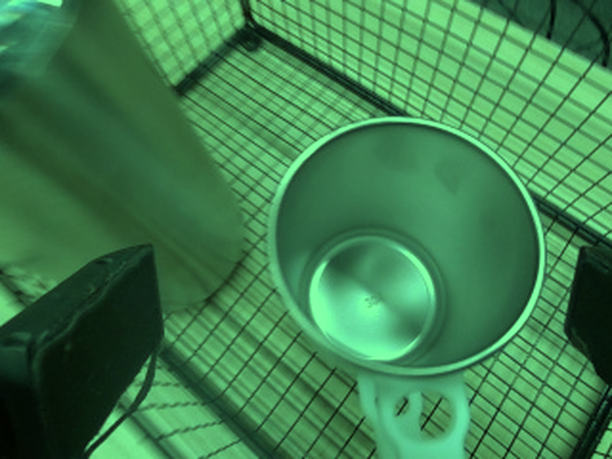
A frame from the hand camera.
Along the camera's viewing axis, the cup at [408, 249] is 221 mm out.
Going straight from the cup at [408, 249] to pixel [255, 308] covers 90 mm.
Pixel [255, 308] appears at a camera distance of 233 mm.
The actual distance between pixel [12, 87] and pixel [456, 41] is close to 287 mm.
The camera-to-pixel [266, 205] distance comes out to 257 mm.
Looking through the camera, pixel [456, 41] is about 292 mm away.
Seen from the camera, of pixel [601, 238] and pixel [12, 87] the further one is pixel [601, 238].
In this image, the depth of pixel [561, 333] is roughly 216 mm.
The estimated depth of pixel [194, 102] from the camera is 288 mm.
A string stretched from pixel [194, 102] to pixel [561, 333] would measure 267 mm.
